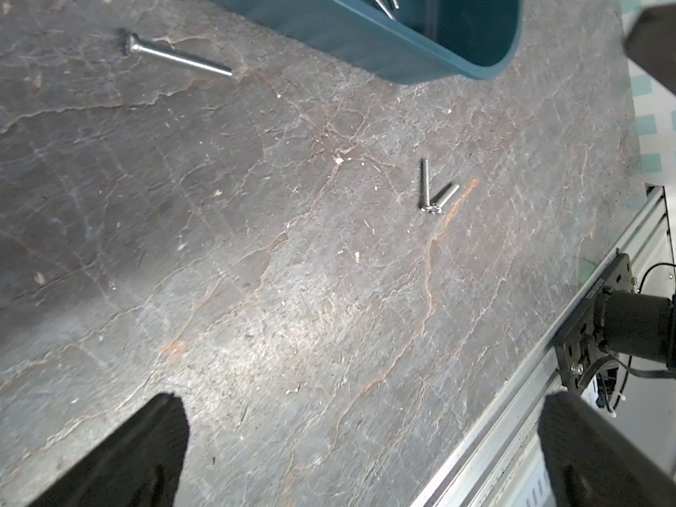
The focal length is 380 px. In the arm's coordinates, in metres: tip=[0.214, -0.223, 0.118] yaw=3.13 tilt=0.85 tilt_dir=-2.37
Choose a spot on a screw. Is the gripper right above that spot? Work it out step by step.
Screw: at (137, 46)
Where the gripper would land: (216, 335)
Gap right in the picture ≈ -0.038 m
Gap up in the picture ≈ 0.113 m
Picture right, in the arm's axes = (cos(yaw), sin(yaw)) = (cos(3.13), sin(3.13)) = (-1.000, 0.012)
Picture up, in the arm's axes = (-sin(yaw), cos(yaw)) = (-0.012, -1.000)
Move = gap right · picture right + gap up · picture up = -0.038 · (-1.000, 0.012) + 0.113 · (-0.012, -1.000) = (0.037, -0.113) m
Target = tip + move = (0.214, -0.223) + (0.037, -0.113) = (0.251, -0.336) m
Distance to move = √(0.037² + (-0.113)²) = 0.119 m
Lined up (within 0.02 m)? 0.119 ≥ 0.02, so no
